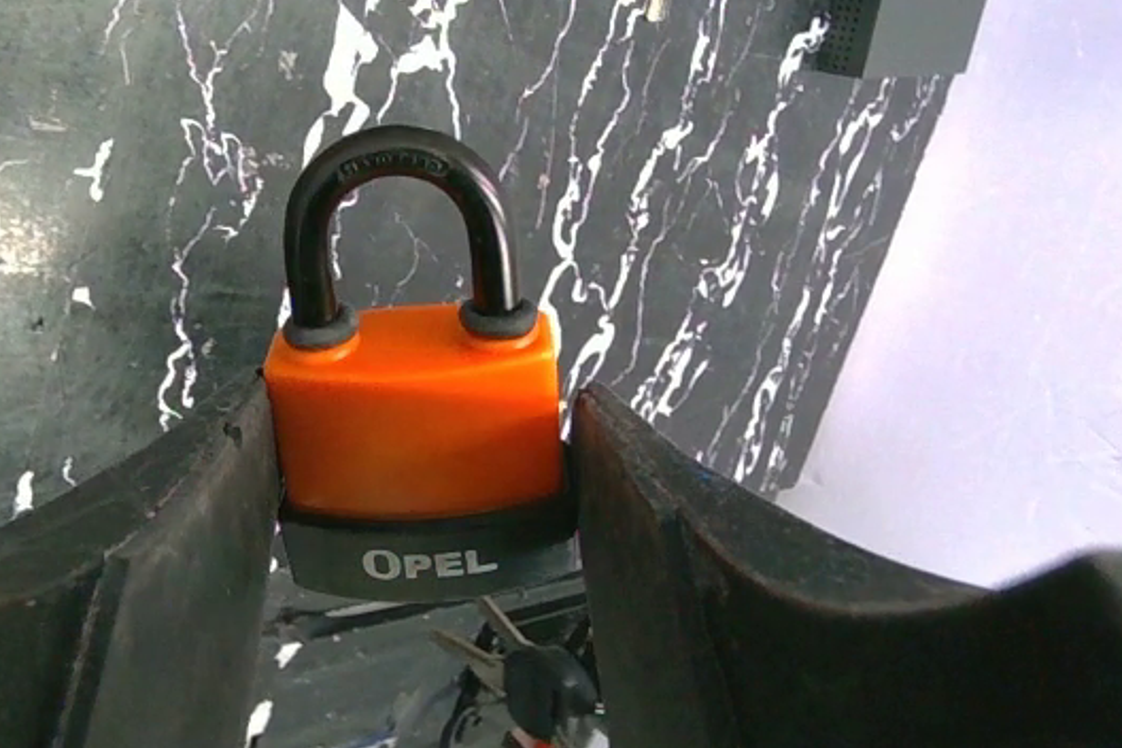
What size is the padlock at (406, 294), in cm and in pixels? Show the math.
Actual span ≈ 6.7 cm
Opposite edges: (391, 127), (434, 599)
Apparent span = √((434 - 391)² + (599 - 127)²) = 474 px
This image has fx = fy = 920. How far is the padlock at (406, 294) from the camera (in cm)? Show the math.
Depth = focal length · actual span / apparent span = 920 · 6.7 / 474 = 13.0 cm
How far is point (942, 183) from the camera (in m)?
0.668
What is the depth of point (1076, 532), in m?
0.597
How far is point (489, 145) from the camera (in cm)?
33.6
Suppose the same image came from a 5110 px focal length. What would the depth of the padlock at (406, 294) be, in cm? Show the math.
Depth = focal length · actual span / apparent span = 5110 · 6.7 / 474 = 72.2 cm
